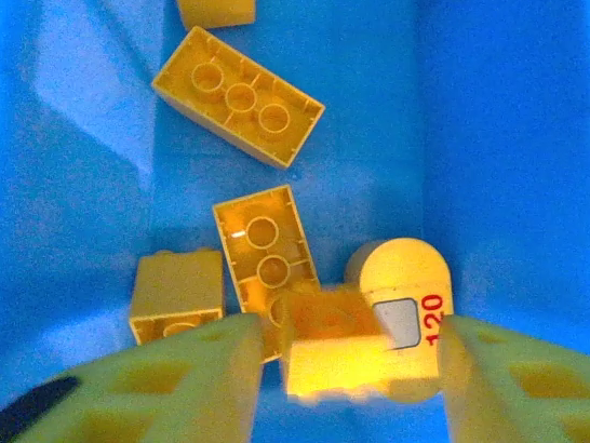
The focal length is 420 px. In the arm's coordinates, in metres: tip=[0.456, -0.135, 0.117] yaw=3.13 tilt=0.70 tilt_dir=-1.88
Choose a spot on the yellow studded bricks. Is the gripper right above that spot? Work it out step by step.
Yellow studded bricks: at (238, 110)
Going straight down, the gripper lands at: (314, 313)
Error right in the picture ≈ -0.029 m
Error up in the picture ≈ 0.079 m
Picture right, in the arm's axes = (cos(yaw), sin(yaw)) = (cos(3.13), sin(3.13)) = (-1.000, 0.012)
Picture up, in the arm's axes = (-sin(yaw), cos(yaw)) = (-0.012, -1.000)
Move = error right × picture right + error up × picture up = -0.029 × (-1.000, 0.012) + 0.079 × (-0.012, -1.000) = (0.028, -0.079) m
Target = tip + move = (0.456, -0.135) + (0.028, -0.079) = (0.484, -0.214) m
Distance to move = √(0.028² + (-0.079)²) = 0.084 m
Lined up (within 0.02 m)? 0.084 ≥ 0.02, so no
